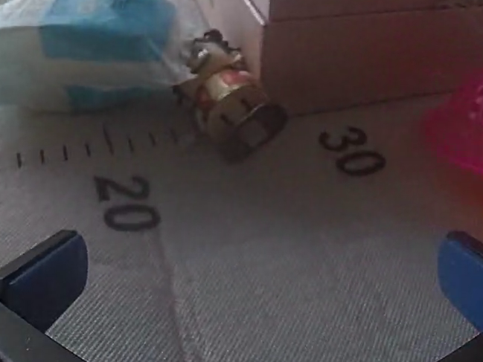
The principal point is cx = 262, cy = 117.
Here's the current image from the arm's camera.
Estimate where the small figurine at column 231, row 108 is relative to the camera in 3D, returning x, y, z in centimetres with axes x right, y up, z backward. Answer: (-1.3, -0.3, -22.6)
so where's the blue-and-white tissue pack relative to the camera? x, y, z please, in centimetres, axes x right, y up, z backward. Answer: (-6.9, 2.5, -22.3)
